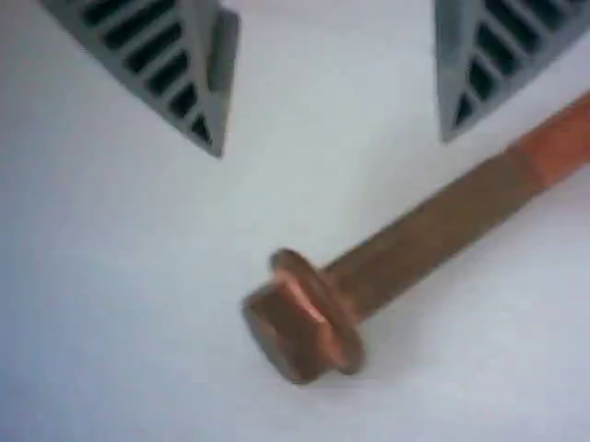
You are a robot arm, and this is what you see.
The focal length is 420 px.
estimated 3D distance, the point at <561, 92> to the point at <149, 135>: 150 mm
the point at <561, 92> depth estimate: 154 mm
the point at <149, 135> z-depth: 145 mm
